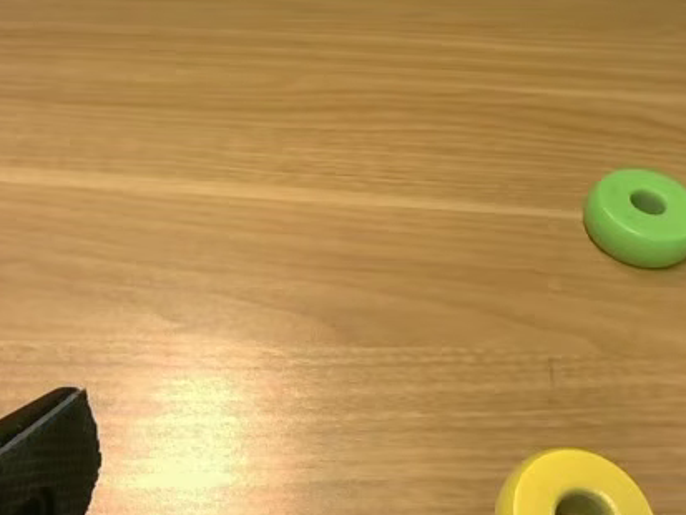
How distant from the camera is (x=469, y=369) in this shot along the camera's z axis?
0.813ft

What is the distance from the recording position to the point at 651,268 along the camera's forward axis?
280 millimetres

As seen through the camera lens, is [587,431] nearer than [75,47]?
Yes

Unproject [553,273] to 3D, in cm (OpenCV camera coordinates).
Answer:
(9.3, 0.7, 28.1)

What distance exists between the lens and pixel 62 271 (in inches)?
10.96

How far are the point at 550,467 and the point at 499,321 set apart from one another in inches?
2.90

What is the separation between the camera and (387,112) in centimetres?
36.0

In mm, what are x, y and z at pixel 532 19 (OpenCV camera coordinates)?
(134, -169, 441)

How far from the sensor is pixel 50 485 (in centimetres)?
7.6

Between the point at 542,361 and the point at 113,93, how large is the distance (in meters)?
0.269

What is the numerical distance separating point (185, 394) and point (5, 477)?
0.172 m

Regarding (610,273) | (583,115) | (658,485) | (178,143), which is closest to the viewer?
(658,485)

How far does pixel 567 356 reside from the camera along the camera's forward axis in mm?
252

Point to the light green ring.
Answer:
(641, 220)

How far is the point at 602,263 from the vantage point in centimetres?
28.5

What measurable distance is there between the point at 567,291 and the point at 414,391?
0.277 feet

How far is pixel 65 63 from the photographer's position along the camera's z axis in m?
0.386

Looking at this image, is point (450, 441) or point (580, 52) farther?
point (580, 52)
